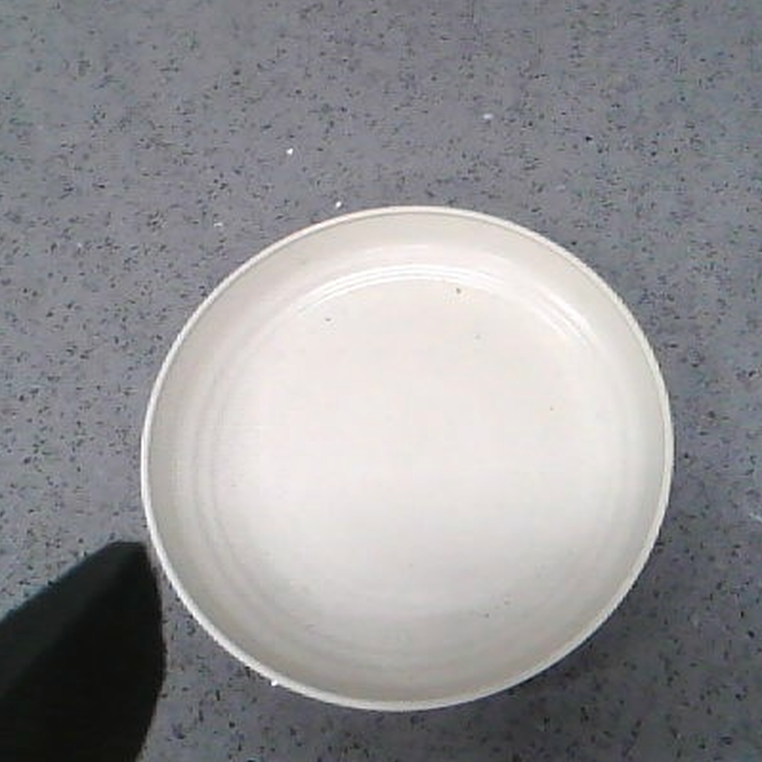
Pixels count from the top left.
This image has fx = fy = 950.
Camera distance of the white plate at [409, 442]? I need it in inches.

The camera is 14.6 in from the white plate at [409, 442].

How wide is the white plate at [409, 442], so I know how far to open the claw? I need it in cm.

Just about 19.2 cm.

